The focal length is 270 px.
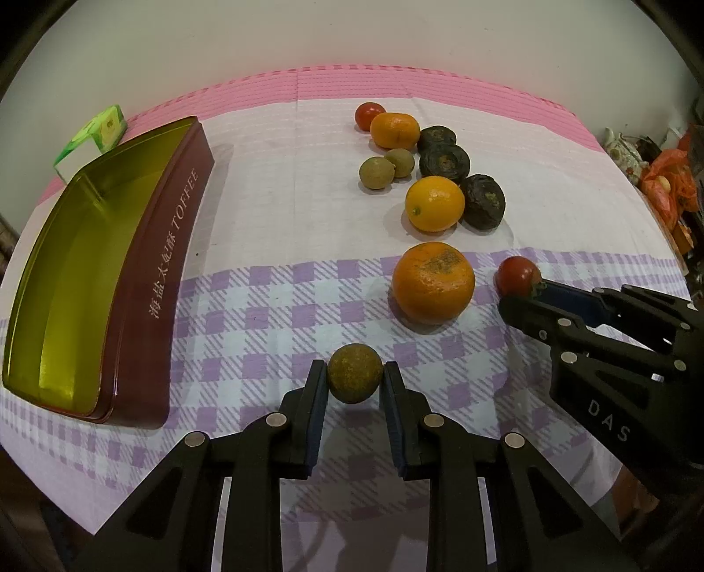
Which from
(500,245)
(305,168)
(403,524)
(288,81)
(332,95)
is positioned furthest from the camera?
(288,81)

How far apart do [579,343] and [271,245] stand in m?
0.169

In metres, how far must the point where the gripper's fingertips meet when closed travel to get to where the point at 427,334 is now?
0.043

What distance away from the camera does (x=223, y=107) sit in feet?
0.867

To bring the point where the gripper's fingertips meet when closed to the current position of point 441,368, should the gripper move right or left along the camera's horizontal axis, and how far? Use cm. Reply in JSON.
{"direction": "right", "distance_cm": 4.5}

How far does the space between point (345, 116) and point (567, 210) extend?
0.812ft

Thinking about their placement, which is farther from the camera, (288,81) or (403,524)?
(288,81)

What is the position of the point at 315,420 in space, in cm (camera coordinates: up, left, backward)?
(-4.2, 1.3, -8.6)

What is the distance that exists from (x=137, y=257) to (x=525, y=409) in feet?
0.718

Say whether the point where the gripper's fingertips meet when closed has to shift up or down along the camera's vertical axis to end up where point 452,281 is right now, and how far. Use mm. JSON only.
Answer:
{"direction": "up", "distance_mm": 42}

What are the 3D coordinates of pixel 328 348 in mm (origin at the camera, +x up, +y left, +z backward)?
(-25, 13, -133)

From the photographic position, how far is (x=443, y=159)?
0.570 ft

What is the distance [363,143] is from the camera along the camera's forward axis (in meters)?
0.214

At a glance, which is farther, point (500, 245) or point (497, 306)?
point (500, 245)

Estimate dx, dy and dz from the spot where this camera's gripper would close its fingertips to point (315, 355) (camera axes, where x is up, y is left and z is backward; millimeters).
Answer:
(6, 19, -1)

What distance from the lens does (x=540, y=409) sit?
0.117 metres

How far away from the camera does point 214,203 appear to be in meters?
0.179

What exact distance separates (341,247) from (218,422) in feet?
0.393

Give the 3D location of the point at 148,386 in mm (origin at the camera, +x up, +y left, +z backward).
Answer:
(-44, 101, -101)

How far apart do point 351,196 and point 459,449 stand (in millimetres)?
167

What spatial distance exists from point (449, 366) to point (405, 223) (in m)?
0.095

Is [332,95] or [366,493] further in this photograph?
[332,95]

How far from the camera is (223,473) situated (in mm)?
65

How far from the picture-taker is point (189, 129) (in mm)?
150

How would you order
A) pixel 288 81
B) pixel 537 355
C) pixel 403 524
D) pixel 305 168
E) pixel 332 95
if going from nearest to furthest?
pixel 403 524, pixel 537 355, pixel 305 168, pixel 332 95, pixel 288 81

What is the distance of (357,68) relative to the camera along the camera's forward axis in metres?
0.321

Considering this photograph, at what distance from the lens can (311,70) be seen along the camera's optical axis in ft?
1.039
